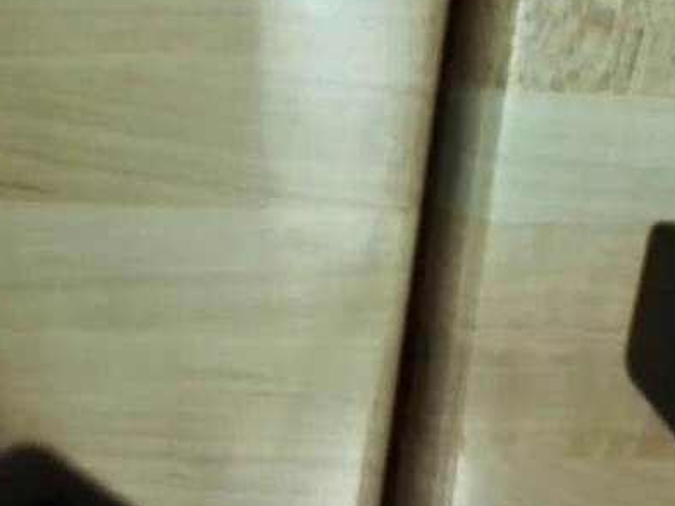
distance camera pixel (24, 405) 0.251 m
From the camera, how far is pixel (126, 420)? 0.258 m
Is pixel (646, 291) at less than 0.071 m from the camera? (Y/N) N
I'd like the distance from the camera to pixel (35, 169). 0.237 m
